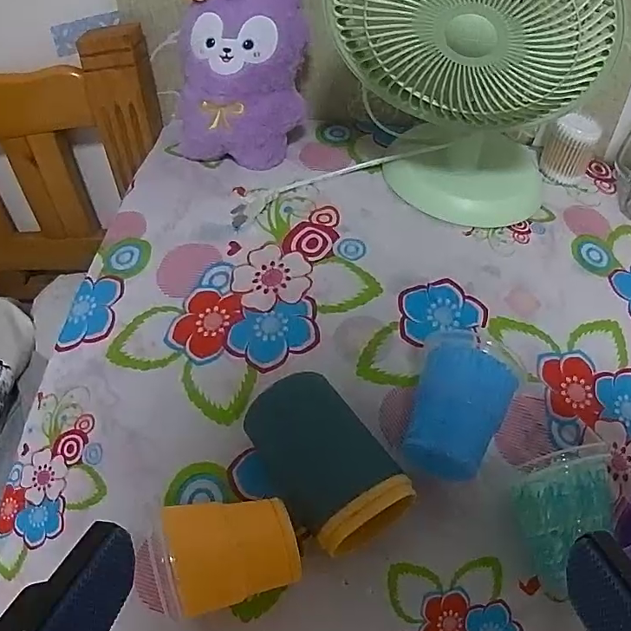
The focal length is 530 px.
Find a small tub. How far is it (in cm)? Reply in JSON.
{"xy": [569, 146], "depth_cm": 50.8}
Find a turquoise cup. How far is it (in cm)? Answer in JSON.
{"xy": [561, 521], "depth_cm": 29.0}
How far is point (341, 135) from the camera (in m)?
0.57
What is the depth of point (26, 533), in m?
0.32
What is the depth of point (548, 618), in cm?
30.8
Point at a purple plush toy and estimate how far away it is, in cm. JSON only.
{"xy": [243, 66], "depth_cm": 44.6}
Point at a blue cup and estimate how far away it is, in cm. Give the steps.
Position in the image: (457, 404)
Edge pixels: (413, 393), (505, 417)
Size in pixels = √((505 - 413)² + (417 - 393)²) = 95 px
Physical size ≈ 6.2 cm
Depth = focal length × physical size / size in pixels = 530 × 6.2 / 95 = 34.6 cm
